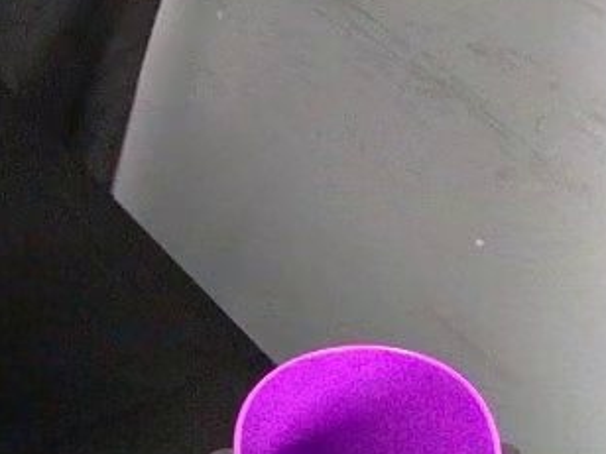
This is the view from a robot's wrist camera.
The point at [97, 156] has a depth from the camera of 0.889 m.
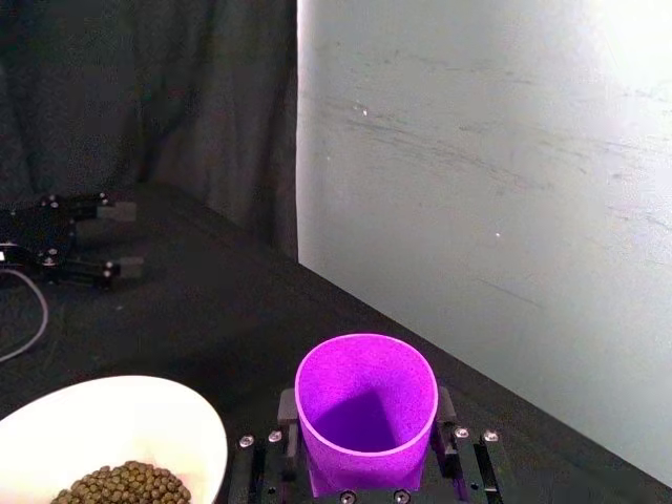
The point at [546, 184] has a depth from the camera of 0.609 m.
